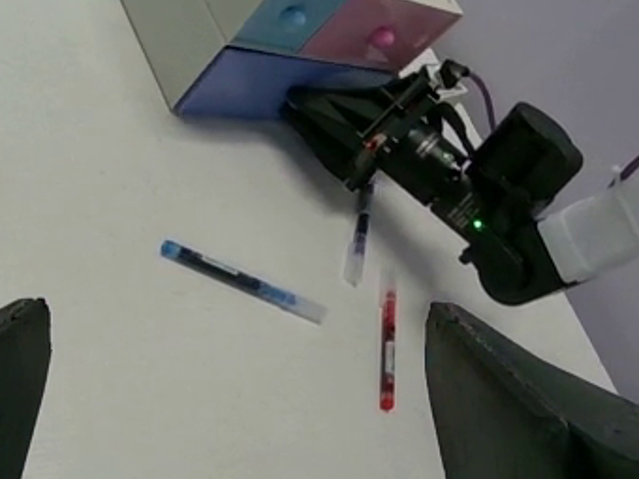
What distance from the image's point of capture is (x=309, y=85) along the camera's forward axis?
65.2 centimetres

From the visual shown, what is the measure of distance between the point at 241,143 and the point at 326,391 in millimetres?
222

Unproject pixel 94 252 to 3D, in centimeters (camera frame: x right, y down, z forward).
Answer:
(-14.5, 0.8, 46.5)

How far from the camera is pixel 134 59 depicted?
592mm

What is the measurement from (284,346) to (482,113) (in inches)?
23.16

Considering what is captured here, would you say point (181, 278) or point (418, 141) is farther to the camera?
point (418, 141)

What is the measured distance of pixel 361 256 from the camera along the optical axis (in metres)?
0.654

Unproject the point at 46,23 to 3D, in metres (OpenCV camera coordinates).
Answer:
(-0.209, -0.165, 0.547)

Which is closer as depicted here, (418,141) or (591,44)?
(418,141)

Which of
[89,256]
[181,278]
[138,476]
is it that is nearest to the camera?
[138,476]

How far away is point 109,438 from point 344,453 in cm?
18.1

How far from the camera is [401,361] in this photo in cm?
61.4

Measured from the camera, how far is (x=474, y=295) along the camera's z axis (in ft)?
2.442

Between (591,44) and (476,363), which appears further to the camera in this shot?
(591,44)

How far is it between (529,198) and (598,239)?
66mm

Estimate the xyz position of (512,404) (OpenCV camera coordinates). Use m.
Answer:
(0.025, 0.022, 0.099)

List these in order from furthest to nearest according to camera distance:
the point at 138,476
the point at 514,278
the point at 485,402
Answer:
the point at 514,278 → the point at 138,476 → the point at 485,402

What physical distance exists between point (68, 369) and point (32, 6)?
296 mm

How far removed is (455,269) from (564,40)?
0.384m

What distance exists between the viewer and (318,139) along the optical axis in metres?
0.652

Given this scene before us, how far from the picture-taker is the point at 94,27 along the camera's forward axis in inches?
22.88

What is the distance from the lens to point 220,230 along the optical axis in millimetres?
554

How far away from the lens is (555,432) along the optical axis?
85 millimetres
